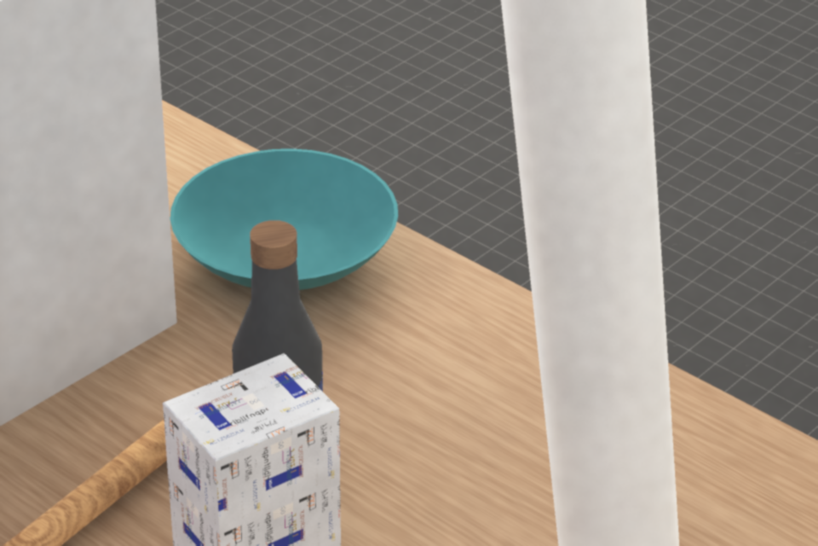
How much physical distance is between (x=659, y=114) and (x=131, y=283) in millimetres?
1654

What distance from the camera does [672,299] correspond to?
282.2 centimetres

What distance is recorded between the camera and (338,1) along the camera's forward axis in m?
3.425

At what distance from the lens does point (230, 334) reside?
1.687 meters

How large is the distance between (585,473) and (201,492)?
359mm

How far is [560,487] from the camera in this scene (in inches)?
42.66

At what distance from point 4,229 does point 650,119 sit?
672mm

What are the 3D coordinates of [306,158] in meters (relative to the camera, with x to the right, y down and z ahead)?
(-0.085, -0.095, 1.816)

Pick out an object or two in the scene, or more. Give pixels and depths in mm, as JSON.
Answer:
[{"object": "bowl", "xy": [296, 194], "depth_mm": 1814}]

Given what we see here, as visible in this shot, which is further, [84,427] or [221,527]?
[84,427]

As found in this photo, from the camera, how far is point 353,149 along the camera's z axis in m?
3.091

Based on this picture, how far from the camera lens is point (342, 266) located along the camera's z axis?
1747mm

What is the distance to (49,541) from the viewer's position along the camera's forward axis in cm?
147.6

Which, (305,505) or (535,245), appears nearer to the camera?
(535,245)

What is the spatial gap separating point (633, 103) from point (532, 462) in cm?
66.0

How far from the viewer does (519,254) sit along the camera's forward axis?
2.896 meters

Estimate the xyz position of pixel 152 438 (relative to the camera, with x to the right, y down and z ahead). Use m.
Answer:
(-0.182, 0.117, 1.551)

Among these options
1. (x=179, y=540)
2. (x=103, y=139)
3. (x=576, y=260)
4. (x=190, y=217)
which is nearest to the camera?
(x=576, y=260)
